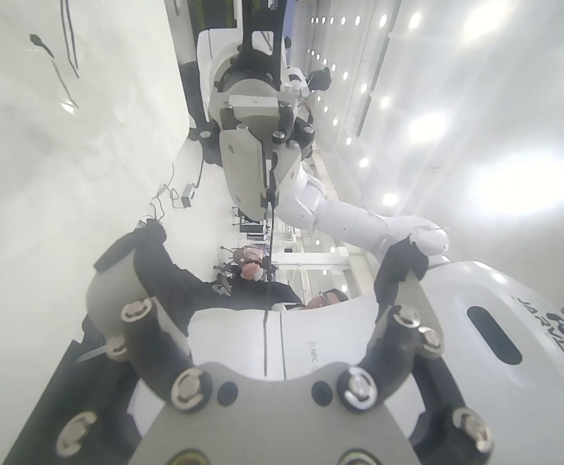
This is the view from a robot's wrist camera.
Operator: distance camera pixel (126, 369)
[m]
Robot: 0.07 m
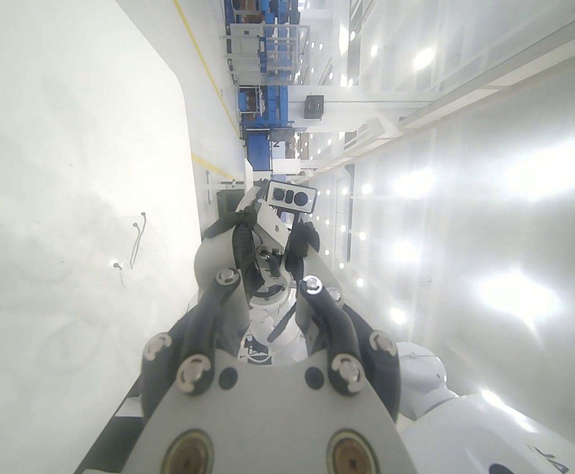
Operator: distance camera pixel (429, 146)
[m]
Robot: 3.99 m
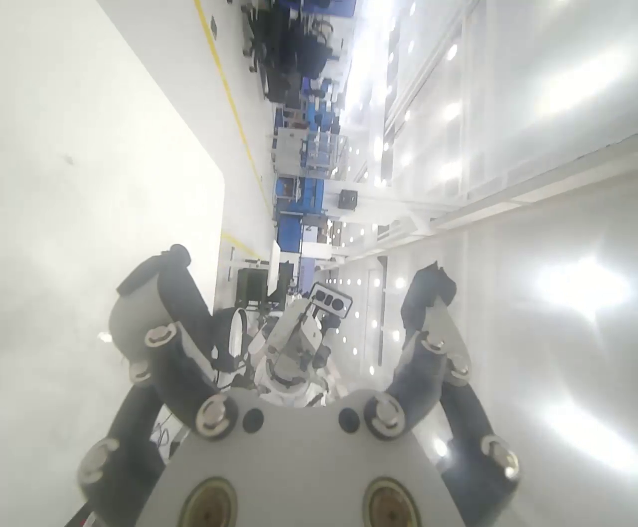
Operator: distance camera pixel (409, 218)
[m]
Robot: 5.64 m
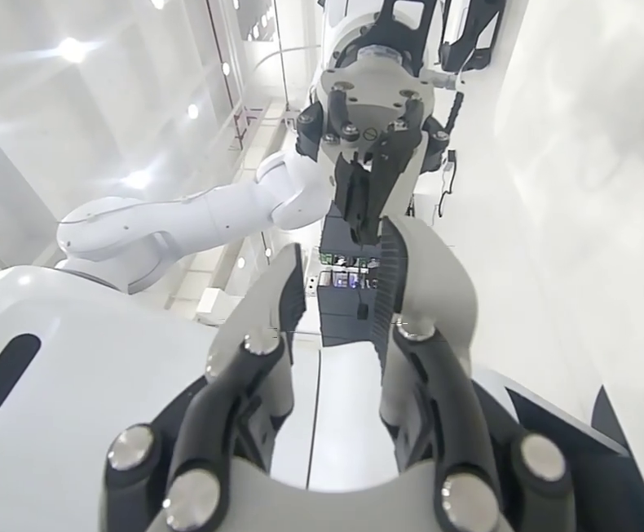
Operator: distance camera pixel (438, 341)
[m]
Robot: 0.09 m
